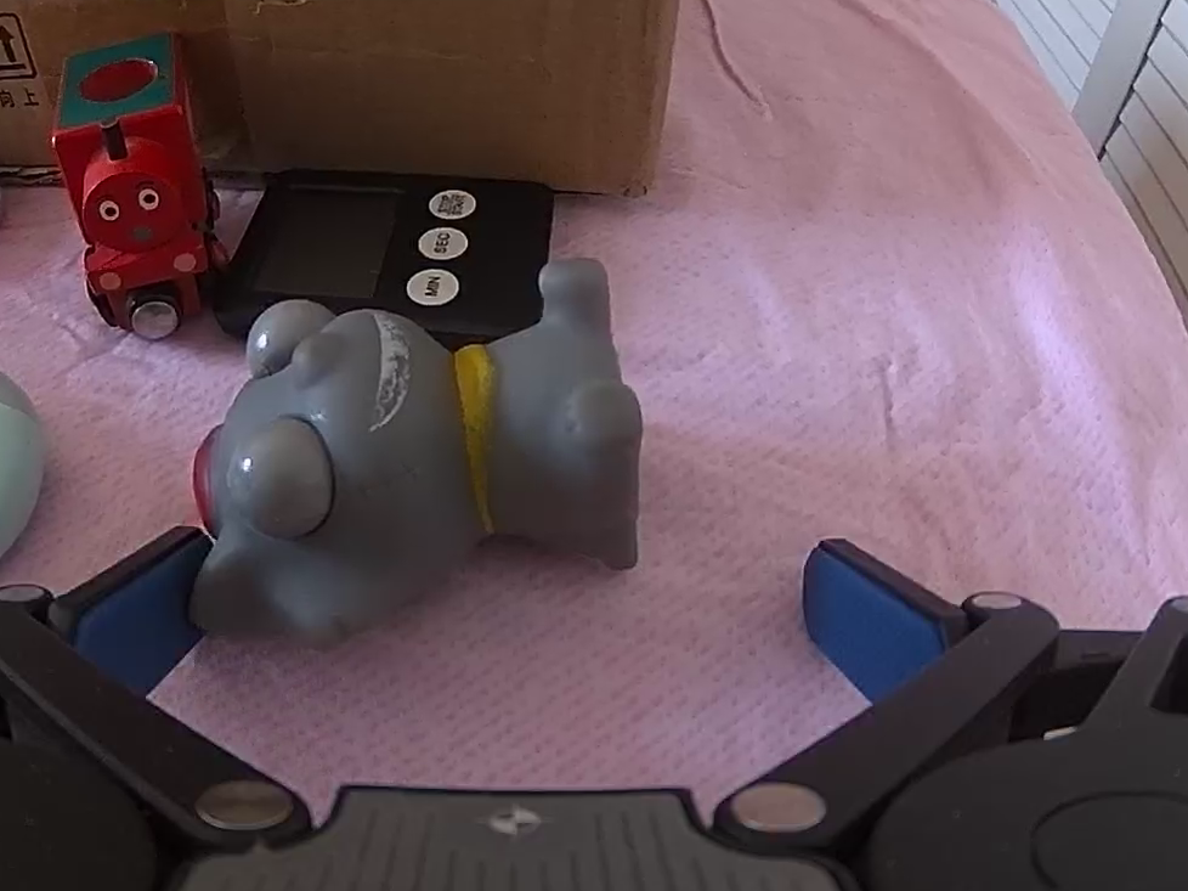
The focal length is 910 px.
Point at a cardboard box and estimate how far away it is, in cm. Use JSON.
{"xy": [493, 29], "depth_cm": 18.4}
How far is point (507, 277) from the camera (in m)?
0.19
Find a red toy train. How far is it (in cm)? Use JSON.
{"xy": [122, 134], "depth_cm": 15.7}
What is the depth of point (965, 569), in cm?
15.1
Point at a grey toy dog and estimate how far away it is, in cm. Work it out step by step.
Position in the image: (365, 457)
Edge pixels: (385, 314), (427, 590)
Span in the image = sqrt((427 - 385)^2 + (590 - 314)^2) = 279 px
True span: about 4.2 cm
Distance from the camera = focal length * true span / span in the image = 910 * 4.2 / 279 = 13.7 cm
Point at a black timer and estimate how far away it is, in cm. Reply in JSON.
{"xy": [453, 254], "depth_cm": 19.4}
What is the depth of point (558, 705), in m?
0.14
